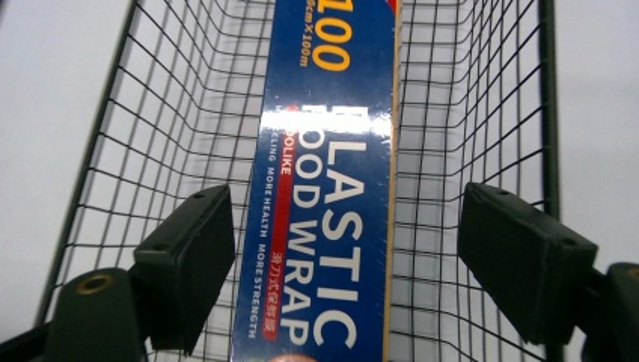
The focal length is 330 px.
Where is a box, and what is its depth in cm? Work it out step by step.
Location: (314, 297)
Edge pixels: (251, 178), (393, 184)
Size in the image = √((393 − 251)² + (184 − 178)²) = 142 px
Actual size ≈ 5.1 cm
Distance from the camera = focal length × actual size ÷ size in the image = 330 × 5.1 ÷ 142 = 11.9 cm
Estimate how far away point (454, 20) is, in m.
0.187
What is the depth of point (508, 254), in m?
0.073
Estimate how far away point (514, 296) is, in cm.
7.1
